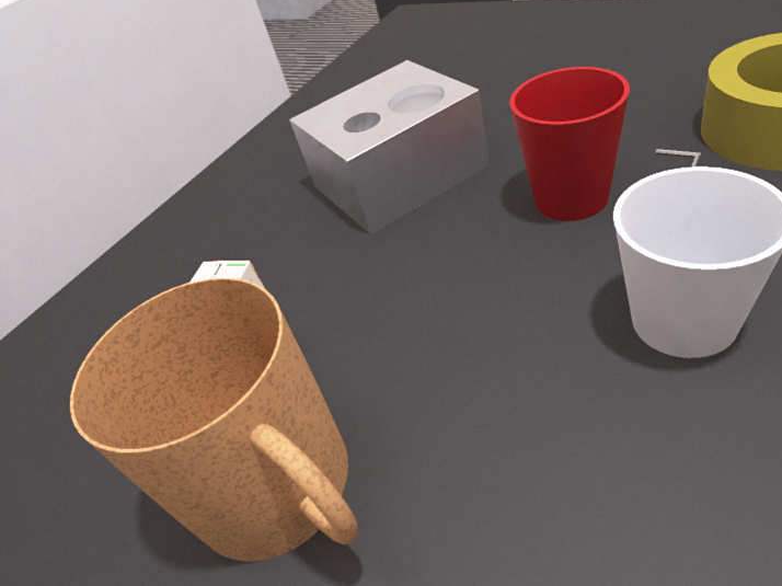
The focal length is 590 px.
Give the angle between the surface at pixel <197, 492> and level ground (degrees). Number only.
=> 89
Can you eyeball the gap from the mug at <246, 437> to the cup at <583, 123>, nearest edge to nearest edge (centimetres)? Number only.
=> 20
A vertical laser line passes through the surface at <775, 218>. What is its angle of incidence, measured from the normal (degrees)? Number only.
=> 81
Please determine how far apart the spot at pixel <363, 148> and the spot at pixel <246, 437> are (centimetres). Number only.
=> 25
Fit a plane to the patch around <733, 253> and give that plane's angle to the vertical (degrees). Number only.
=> 9
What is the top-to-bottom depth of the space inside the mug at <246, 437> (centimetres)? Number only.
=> 10
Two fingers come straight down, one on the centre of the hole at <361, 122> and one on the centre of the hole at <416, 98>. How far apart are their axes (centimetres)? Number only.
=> 5
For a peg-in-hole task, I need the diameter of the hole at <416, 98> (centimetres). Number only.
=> 5
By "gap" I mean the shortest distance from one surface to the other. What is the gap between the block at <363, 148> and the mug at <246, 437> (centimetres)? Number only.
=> 16
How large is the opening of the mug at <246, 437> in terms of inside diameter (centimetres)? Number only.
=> 9
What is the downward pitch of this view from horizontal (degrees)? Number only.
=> 42
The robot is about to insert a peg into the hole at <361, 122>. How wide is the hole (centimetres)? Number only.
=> 3
